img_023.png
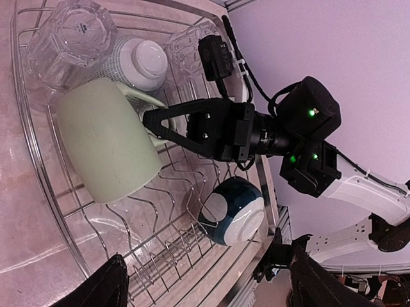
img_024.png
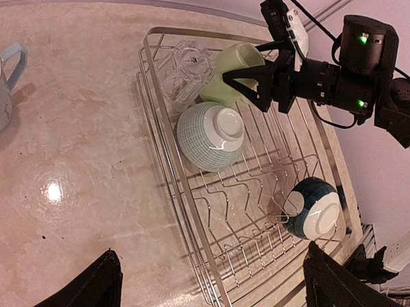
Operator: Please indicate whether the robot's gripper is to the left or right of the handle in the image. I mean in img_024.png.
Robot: Right
